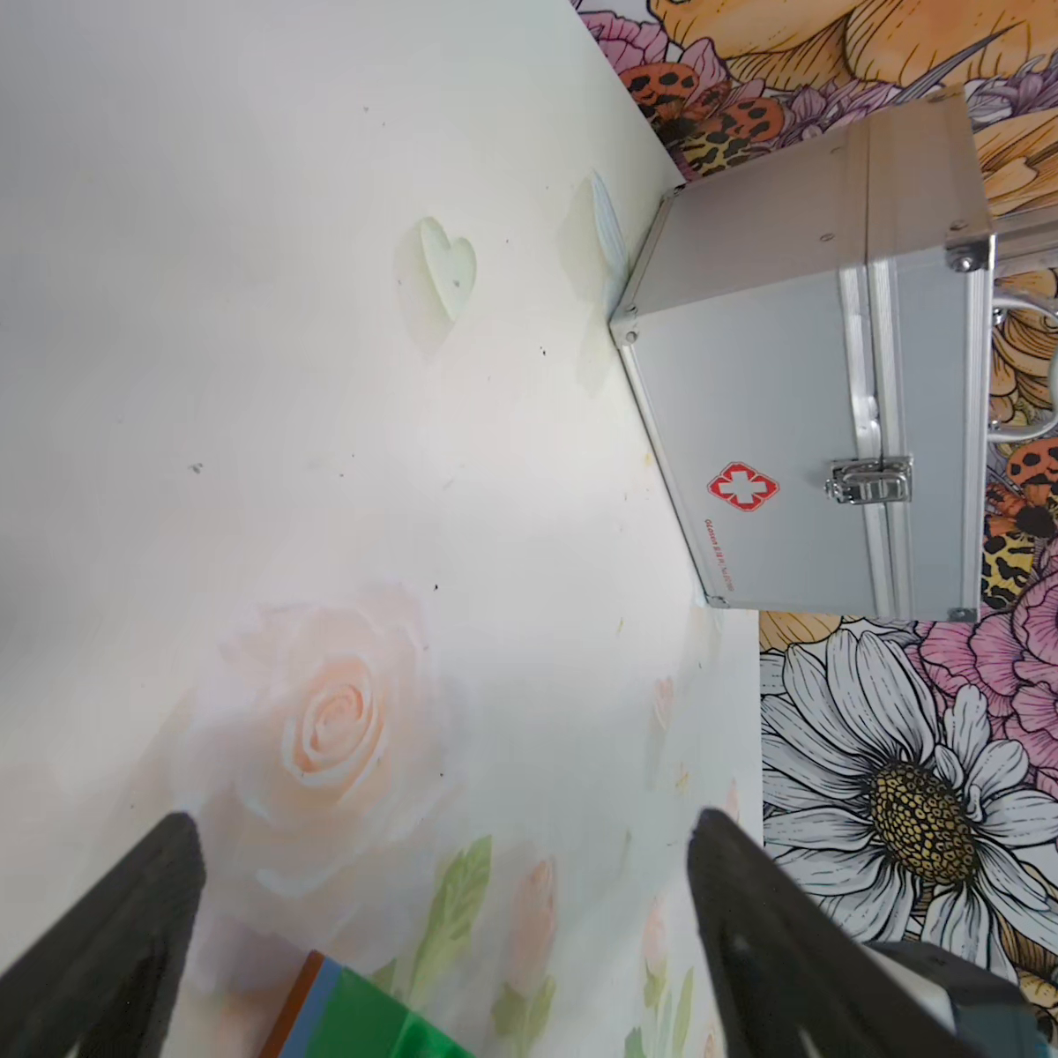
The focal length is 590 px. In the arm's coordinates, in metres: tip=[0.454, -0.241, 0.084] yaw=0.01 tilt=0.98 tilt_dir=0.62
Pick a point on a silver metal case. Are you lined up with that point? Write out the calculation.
Silver metal case: at (806, 394)
Going straight down, the gripper lands at: (203, 741)
Offset right in the image ≈ 0.290 m
Offset up in the image ≈ 0.114 m
Image right, in the arm's axes = (cos(yaw), sin(yaw)) = (cos(0.01), sin(0.01)) = (1.000, 0.010)
Image up, in the arm's axes = (-sin(yaw), cos(yaw)) = (-0.010, 1.000)
Move = offset right × image right + offset up × image up = 0.290 × (1.000, 0.010) + 0.114 × (-0.010, 1.000) = (0.289, 0.117) m
Goal = tip + move = (0.454, -0.241) + (0.289, 0.117) = (0.743, -0.124) m
Distance to move = √(0.289² + 0.117²) = 0.312 m
Lined up (within 0.02 m)? 0.312 ≥ 0.02, so no
